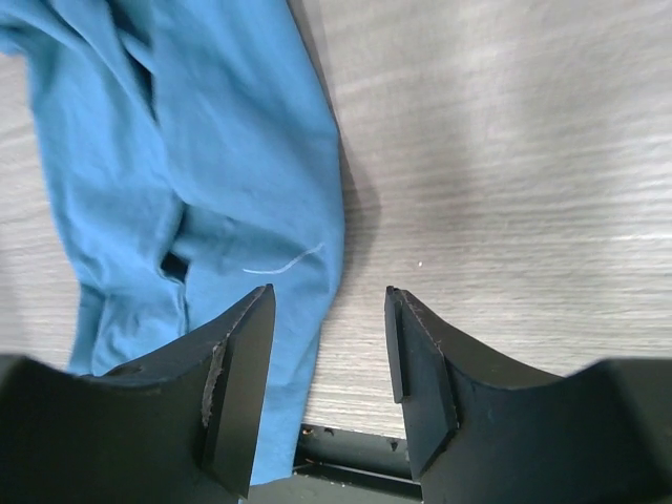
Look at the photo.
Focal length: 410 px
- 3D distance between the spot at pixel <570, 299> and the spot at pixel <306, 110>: 15.5 centimetres
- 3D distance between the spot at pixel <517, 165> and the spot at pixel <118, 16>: 23.7 centimetres
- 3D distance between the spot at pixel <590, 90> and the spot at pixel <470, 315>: 11.0 centimetres
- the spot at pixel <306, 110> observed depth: 21.1 centimetres
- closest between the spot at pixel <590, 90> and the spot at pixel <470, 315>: the spot at pixel <590, 90>
